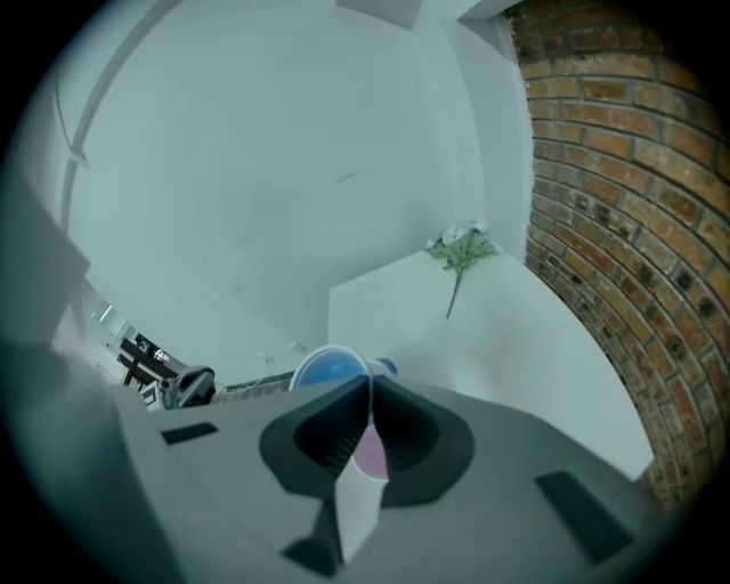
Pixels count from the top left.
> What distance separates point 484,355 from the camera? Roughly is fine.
The image puts point 484,355 at a depth of 30 centimetres.
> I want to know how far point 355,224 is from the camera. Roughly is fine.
Seen from the camera, point 355,224 lies at a depth of 60 centimetres.
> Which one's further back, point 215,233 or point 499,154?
When point 215,233 and point 499,154 are compared by camera distance, the farther is point 215,233.
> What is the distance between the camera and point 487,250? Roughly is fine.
The depth of point 487,250 is 44 centimetres.
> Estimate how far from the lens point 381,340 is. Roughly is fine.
The image puts point 381,340 at a depth of 42 centimetres.
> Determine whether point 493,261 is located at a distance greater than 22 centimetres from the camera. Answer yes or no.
Yes
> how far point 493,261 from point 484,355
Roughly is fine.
Straight-line distance, point 493,261 to point 484,355: 29 centimetres.
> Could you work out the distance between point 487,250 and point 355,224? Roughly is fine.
Going straight from point 487,250 to point 355,224 covers 45 centimetres.
